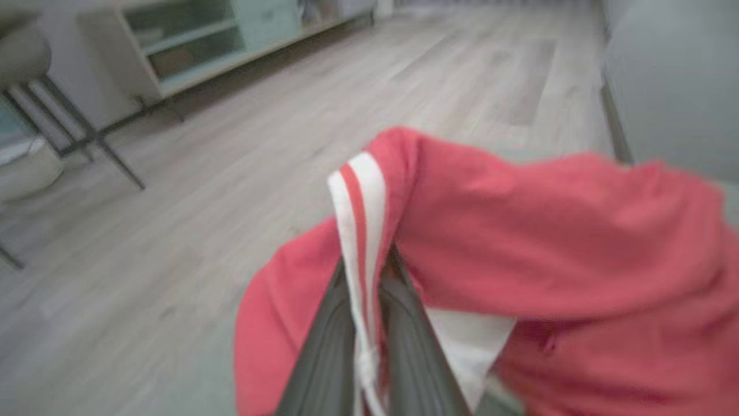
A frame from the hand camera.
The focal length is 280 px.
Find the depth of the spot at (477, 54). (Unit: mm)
1625

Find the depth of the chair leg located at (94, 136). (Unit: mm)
832

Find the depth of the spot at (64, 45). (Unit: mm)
1154

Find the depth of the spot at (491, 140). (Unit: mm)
967

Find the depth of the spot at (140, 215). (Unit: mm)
888

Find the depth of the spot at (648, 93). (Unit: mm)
613

